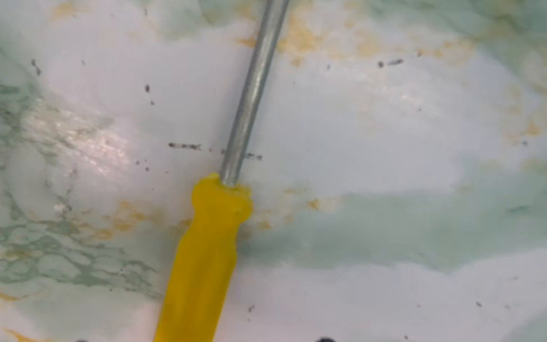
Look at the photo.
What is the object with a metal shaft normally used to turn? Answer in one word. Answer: Screws
Tell me the distance between the camera and the surface at 405,262. In millimetres, please. No need to be exact. Write numbers in words. Answer: One hundred twenty-six millimetres.
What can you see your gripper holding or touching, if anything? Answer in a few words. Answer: Nothing that can be seen
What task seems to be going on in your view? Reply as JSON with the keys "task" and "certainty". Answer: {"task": "possibly approaching or picking up the tool on the surface", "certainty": "low"}
So how far away from us is the tabletop at pixel 480,197 in this picture, in millimetres? No need to be exact. Write numbers in words. Answer: One hundred twenty-two millimetres.
What's the camera depth reading for the surface at 341,105, in millimetres? No need to be exact. Write numbers in words. Answer: One hundred five millimetres.
